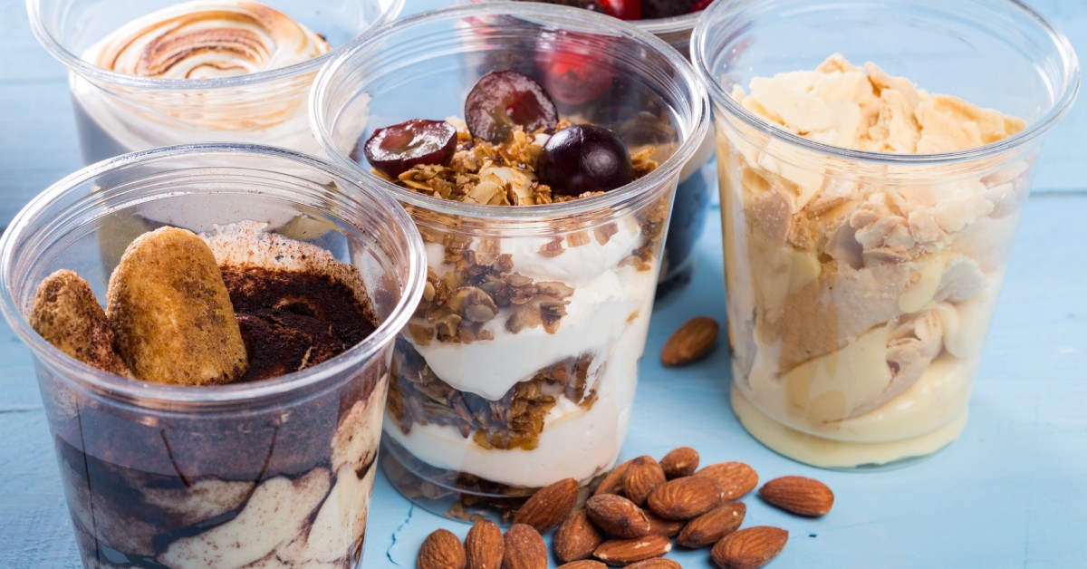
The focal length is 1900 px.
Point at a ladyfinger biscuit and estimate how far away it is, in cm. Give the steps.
Pixel: (174, 312)
Edge pixels: (140, 236), (206, 384)
Span in the image = √((206 − 140)² + (384 − 236)²) = 162 px
True span ≈ 3.4 cm
Distance from the camera = focal length × true span ÷ span in the image = 1900 × 3.4 ÷ 162 = 39.9 cm
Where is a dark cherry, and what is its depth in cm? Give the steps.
Pixel: (583, 161)
Edge pixels: (536, 162), (630, 159)
Span in the image = √((630 − 536)² + (162 − 159)²) = 94 px
True span ≈ 2.2 cm
Distance from the camera = focal length × true span ÷ span in the image = 1900 × 2.2 ÷ 94 = 44.5 cm
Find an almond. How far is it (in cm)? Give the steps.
Pixel: (685, 497)
Edge pixels: (649, 505), (719, 491)
Span in the image = √((719 − 649)² + (505 − 491)²) = 71 px
True span ≈ 1.7 cm
Distance from the camera = focal length × true span ÷ span in the image = 1900 × 1.7 ÷ 71 = 45.5 cm
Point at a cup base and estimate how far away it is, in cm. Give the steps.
Pixel: (841, 449)
Edge pixels: (744, 428), (950, 443)
Span in the image = √((950 − 744)² + (443 − 428)²) = 207 px
True span ≈ 5.4 cm
Distance from the camera = focal length × true span ÷ span in the image = 1900 × 5.4 ÷ 207 = 49.6 cm
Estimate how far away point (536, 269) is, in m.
0.421
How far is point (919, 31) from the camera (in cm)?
51.9
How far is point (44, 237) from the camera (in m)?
0.405
